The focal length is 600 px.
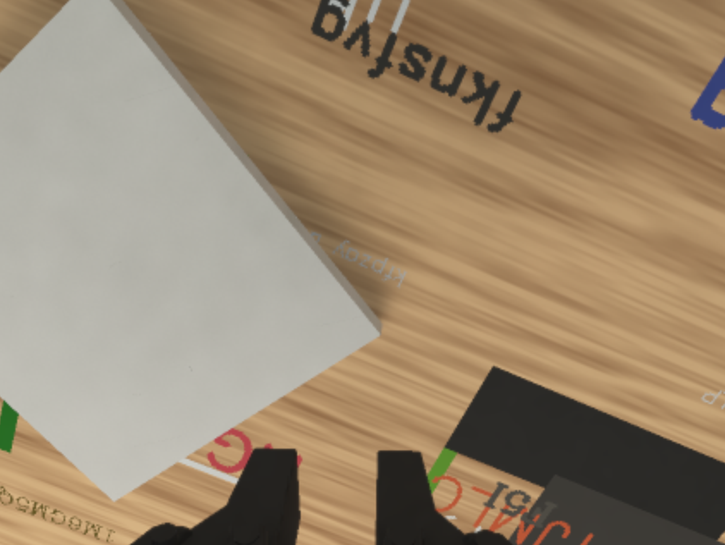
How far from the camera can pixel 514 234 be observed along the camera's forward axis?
0.495ft

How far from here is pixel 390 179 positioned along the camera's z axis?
149 mm

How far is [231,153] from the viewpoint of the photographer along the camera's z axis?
14.4cm

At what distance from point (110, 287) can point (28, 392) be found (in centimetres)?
4.7

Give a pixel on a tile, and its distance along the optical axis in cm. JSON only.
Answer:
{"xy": [109, 253], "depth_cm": 15.7}

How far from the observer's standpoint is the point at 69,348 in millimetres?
169

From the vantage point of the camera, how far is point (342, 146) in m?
0.147

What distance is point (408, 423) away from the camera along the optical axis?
6.90 inches

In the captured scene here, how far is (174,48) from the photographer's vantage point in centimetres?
14.2

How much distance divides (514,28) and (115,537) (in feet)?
0.658

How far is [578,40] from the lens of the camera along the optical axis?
0.133 meters

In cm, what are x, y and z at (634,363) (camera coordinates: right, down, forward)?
(7.4, 2.5, 16.1)

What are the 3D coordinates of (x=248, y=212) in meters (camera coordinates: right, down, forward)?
(-0.028, -0.015, 0.149)
